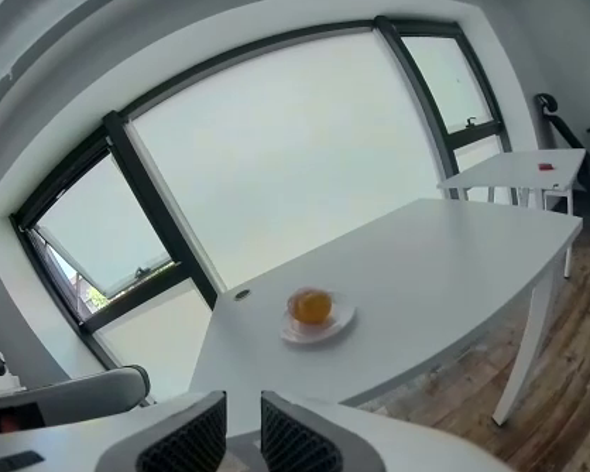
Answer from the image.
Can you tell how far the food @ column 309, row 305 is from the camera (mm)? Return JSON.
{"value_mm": 348}
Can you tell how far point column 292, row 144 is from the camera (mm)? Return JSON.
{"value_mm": 1117}
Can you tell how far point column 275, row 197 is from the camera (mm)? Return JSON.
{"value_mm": 1125}
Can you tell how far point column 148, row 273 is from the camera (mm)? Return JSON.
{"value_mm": 1184}
